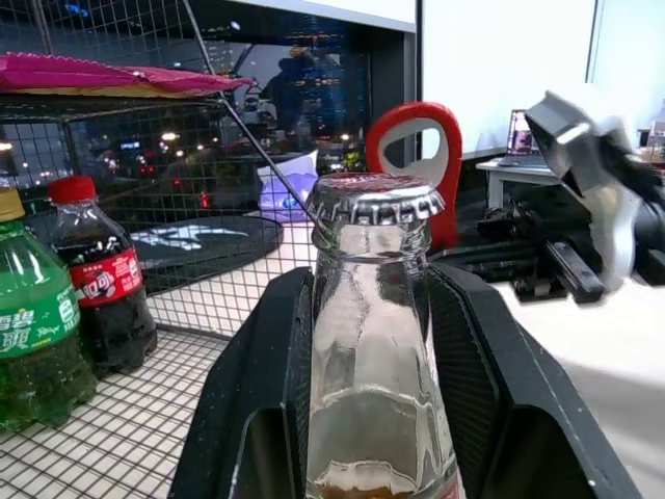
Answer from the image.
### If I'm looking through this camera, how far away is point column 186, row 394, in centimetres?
It's roughly 32.3 centimetres from the lens.

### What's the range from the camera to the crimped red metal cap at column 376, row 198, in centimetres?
It's roughly 8.1 centimetres from the lens.

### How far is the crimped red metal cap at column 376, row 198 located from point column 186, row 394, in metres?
About 0.300 metres.

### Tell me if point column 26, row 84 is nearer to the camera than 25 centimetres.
Yes

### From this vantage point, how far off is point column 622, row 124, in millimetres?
Maybe 173 millimetres.

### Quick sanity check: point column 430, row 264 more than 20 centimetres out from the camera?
No

